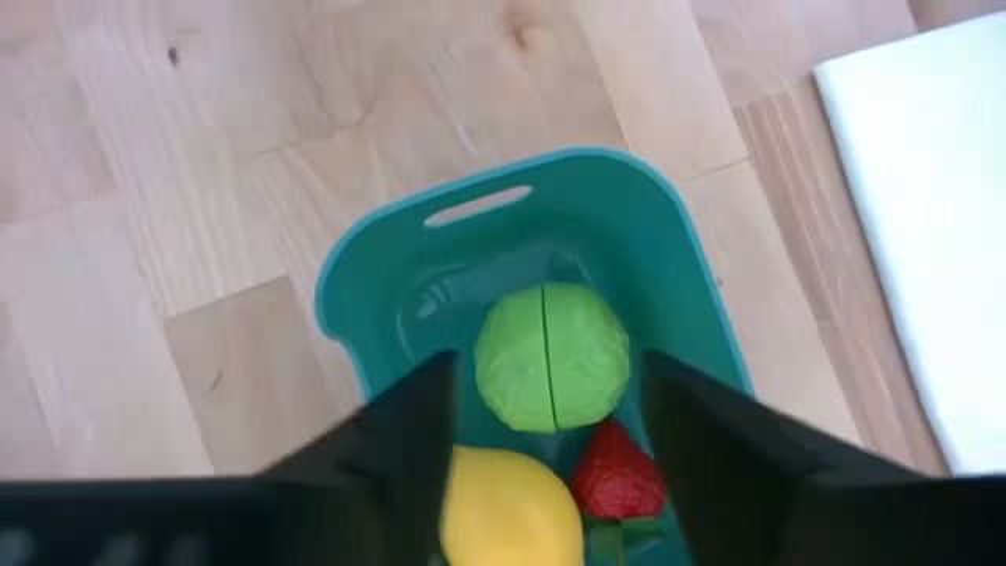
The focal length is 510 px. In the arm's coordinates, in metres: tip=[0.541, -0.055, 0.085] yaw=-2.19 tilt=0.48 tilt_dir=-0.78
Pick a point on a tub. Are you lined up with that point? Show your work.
Tub: at (338, 299)
Going straight down, the gripper lands at: (526, 369)
Offset right in the picture ≈ -0.055 m
Offset up in the picture ≈ 0.020 m
Picture right, in the arm's axes = (cos(yaw), sin(yaw)) = (cos(-2.19), sin(-2.19)) = (-0.580, -0.814)
Picture up, in the arm's axes = (-sin(yaw), cos(yaw)) = (0.814, -0.580)
Move = offset right × picture right + offset up × picture up = -0.055 × (-0.580, -0.814) + 0.020 × (0.814, -0.580) = (0.048, 0.033) m
Goal = tip + move = (0.541, -0.055) + (0.048, 0.033) = (0.589, -0.022) m
Distance to move = √(0.048² + 0.033²) = 0.058 m
Lined up (within 0.02 m)? 0.058 ≥ 0.02, so no
